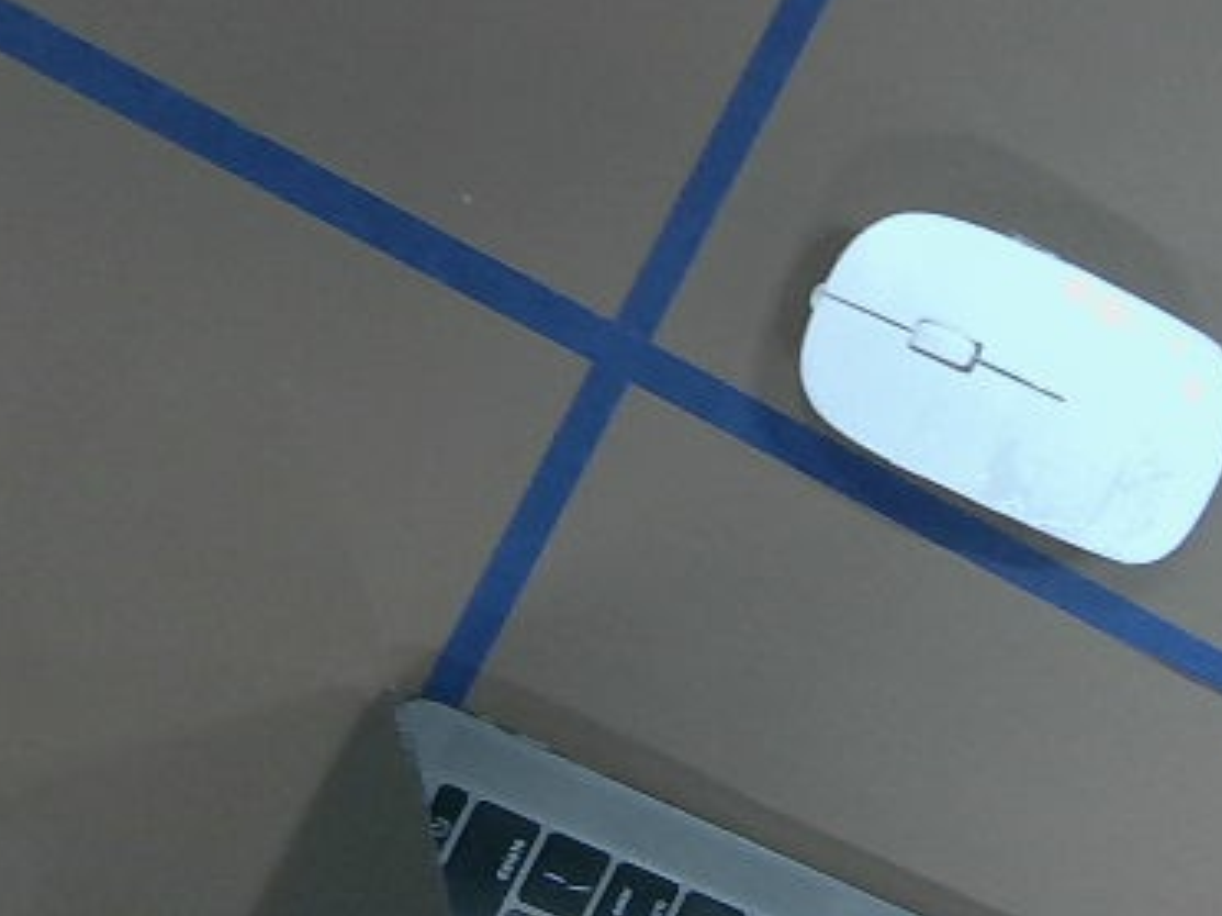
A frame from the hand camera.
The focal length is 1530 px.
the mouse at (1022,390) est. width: 5.8 centimeters
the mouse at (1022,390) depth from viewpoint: 34.8 centimeters
